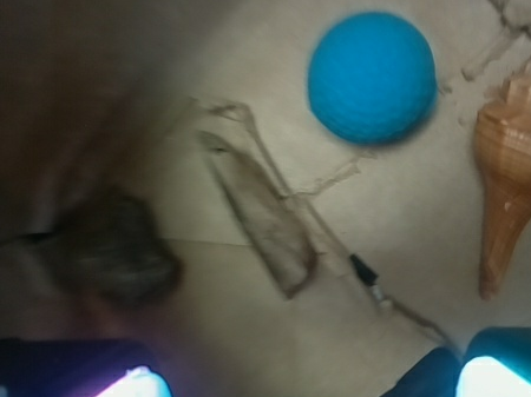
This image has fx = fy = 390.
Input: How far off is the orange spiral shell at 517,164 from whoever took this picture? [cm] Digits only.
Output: 11.7
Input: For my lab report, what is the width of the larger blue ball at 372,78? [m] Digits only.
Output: 0.039
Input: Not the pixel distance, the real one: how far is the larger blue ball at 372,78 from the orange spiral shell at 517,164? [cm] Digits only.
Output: 5.2
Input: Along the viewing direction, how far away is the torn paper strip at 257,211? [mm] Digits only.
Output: 130
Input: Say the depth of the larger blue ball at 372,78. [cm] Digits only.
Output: 11.2
